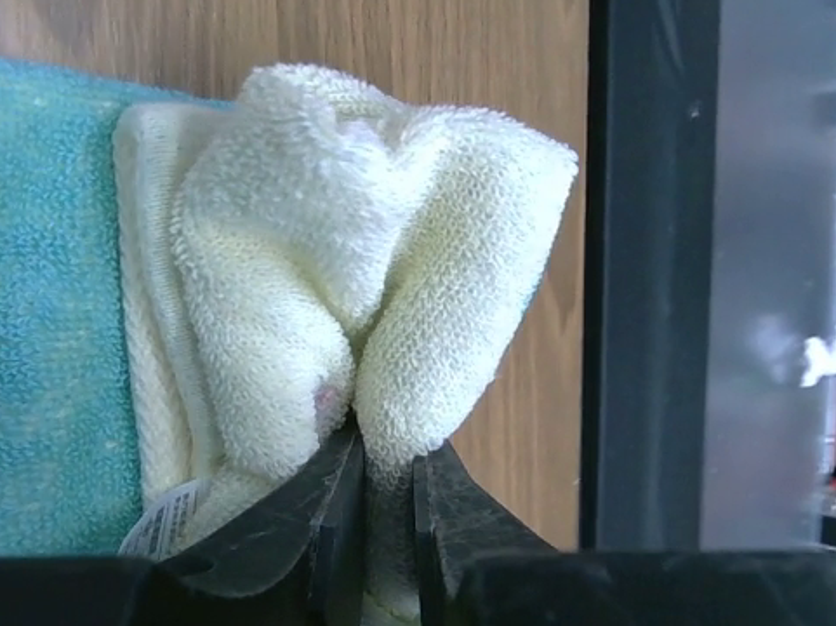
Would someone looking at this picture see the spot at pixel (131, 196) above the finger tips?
Yes.
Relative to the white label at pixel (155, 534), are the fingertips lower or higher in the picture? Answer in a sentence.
The fingertips are higher in the picture.
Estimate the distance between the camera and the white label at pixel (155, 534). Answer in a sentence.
The camera sees the white label at pixel (155, 534) at a depth of 11.4 centimetres.
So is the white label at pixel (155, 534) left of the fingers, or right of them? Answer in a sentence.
Relative to the end effector, the white label at pixel (155, 534) falls on the left.
